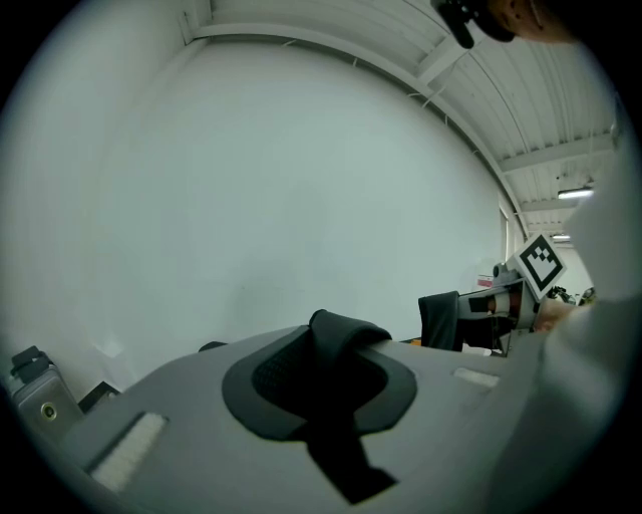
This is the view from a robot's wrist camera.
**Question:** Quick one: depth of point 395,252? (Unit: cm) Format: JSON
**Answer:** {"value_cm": 83.3}

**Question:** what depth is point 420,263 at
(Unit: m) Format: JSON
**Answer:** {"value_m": 0.898}

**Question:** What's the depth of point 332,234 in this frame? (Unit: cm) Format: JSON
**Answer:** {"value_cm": 72.4}

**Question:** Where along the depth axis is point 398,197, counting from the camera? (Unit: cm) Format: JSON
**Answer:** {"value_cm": 83.6}

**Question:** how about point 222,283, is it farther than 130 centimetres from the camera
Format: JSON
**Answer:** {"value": false}

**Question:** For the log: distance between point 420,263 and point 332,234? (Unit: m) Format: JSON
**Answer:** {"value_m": 0.651}

